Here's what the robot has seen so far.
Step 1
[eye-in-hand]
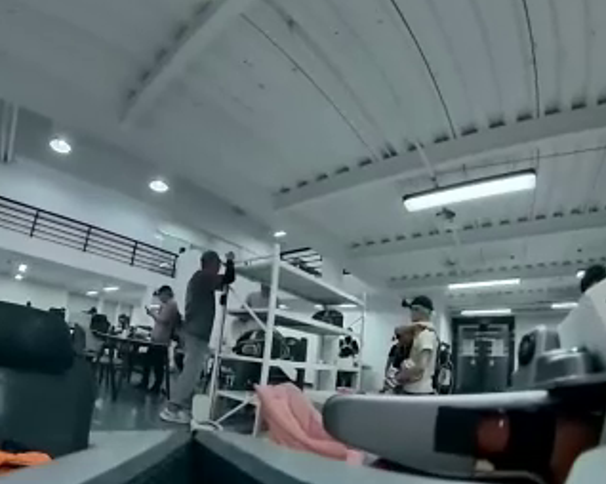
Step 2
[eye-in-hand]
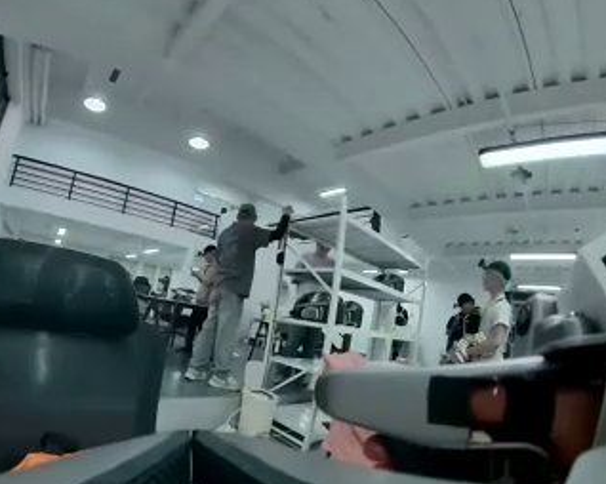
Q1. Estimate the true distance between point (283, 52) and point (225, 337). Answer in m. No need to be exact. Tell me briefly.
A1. Approximately 2.4m.

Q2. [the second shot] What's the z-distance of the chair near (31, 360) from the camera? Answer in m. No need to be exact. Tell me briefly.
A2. That's 0.3m.

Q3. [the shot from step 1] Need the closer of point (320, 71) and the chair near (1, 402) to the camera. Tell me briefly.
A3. The chair near (1, 402), I think.

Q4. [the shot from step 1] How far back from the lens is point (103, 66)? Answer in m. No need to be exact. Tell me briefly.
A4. Point (103, 66) sits about 1.6m away.

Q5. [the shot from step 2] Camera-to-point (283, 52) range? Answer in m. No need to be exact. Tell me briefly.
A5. Approximately 2.0m.

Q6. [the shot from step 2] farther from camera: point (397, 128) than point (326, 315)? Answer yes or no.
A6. Yes

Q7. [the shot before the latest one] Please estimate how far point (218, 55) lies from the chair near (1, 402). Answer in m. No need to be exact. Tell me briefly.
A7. ~2.2m

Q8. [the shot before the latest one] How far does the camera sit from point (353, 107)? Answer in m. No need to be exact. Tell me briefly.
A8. Looks like 2.3m.

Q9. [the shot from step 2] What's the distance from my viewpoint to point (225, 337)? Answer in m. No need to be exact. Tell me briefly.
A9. Roughly 2.5m.

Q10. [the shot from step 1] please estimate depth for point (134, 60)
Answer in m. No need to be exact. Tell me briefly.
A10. Approximately 1.7m.

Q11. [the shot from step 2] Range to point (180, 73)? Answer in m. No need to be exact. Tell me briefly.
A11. Looks like 1.9m.

